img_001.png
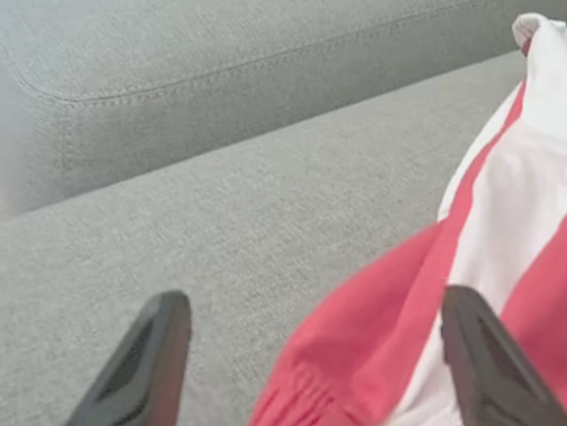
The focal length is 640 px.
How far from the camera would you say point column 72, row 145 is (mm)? 459
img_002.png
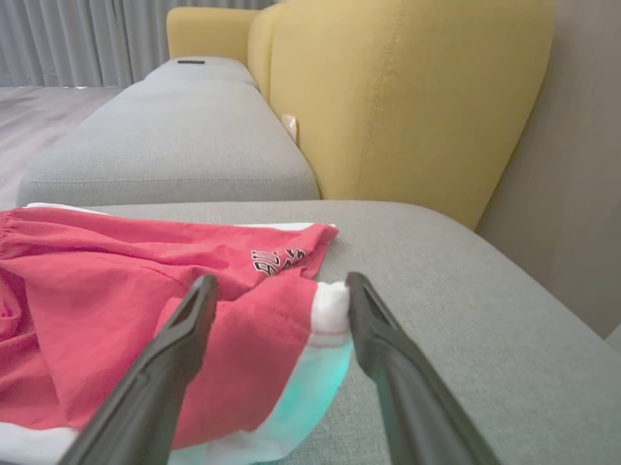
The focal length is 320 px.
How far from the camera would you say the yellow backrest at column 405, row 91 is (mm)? 502
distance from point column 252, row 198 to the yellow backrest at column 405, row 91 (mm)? 296
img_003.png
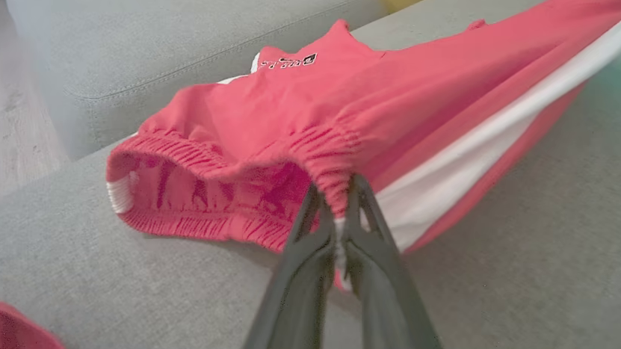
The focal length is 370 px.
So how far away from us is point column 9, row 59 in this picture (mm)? 1494
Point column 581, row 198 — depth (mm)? 190
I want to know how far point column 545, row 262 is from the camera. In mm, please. 168
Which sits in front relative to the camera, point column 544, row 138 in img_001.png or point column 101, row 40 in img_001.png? point column 544, row 138 in img_001.png
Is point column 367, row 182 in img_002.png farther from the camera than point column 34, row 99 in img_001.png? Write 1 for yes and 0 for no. 1
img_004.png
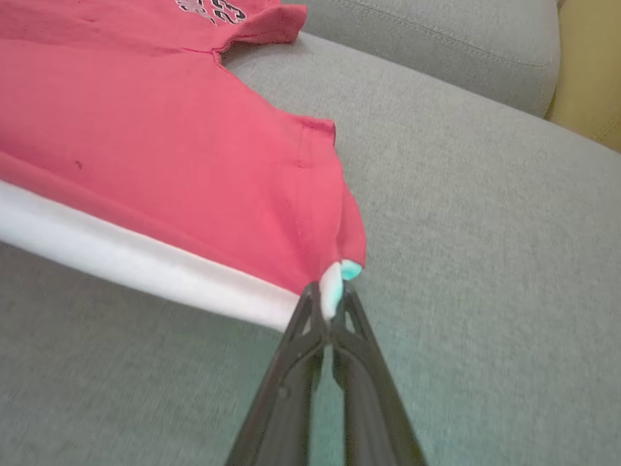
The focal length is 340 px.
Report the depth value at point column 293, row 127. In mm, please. 193
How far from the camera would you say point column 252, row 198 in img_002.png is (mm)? 580
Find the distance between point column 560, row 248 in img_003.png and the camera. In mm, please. 172
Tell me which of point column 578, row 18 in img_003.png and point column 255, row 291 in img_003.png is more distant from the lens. point column 578, row 18 in img_003.png
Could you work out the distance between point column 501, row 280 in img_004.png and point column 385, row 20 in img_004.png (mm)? 370
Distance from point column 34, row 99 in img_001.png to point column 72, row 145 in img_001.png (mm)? 51
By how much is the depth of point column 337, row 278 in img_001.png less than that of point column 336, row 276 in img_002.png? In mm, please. 74
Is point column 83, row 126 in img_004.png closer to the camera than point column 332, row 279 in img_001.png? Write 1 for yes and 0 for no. 1
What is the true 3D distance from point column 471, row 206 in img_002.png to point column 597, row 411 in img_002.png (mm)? 475
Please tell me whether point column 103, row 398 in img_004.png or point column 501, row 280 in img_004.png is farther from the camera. point column 501, row 280 in img_004.png
